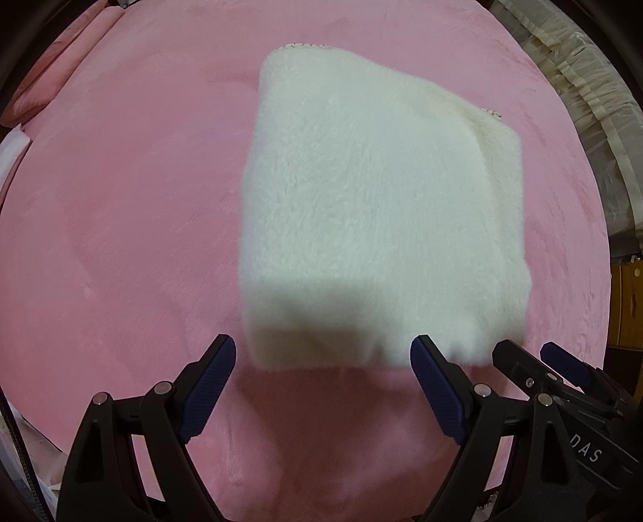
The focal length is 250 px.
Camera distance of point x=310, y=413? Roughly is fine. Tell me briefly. Approximately 20 centimetres.
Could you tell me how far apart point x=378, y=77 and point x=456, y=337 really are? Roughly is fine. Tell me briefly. approx 29 centimetres
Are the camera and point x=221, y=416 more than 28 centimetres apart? no
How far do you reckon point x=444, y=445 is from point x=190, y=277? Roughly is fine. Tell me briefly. Approximately 31 centimetres.
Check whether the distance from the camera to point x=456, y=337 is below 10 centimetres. no
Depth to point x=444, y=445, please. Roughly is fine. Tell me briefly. Approximately 19 centimetres.
